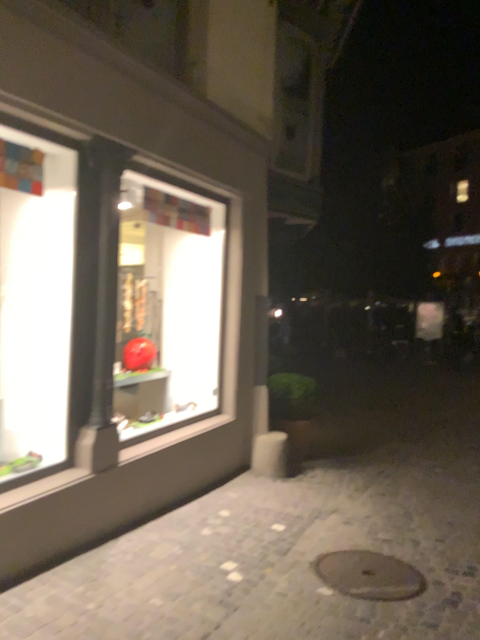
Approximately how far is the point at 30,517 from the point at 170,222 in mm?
2693

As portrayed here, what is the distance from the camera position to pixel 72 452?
3637 millimetres

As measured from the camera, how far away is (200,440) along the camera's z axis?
4957mm

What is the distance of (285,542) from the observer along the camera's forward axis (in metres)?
3.95

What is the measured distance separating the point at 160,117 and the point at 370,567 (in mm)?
3679

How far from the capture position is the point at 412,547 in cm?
392

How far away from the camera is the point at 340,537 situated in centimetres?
408

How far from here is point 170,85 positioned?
4.44 meters

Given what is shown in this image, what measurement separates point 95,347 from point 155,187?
1491mm

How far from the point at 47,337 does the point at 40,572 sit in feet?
4.87

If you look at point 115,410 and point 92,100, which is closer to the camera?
point 92,100

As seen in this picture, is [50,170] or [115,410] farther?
[115,410]

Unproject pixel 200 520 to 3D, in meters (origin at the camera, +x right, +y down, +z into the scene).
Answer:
(-0.32, 1.70, 4.29)

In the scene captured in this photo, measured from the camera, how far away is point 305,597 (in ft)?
10.3

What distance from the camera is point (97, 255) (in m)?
3.68

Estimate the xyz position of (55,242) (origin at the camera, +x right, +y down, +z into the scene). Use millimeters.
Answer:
(-1257, -481, 3580)

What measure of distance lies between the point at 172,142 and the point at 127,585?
3.28 m

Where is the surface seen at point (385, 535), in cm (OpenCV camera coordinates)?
(115, 176, 414)

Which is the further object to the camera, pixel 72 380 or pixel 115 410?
pixel 115 410

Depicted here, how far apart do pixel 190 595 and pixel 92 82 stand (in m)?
3.28

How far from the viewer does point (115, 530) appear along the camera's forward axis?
12.8 ft
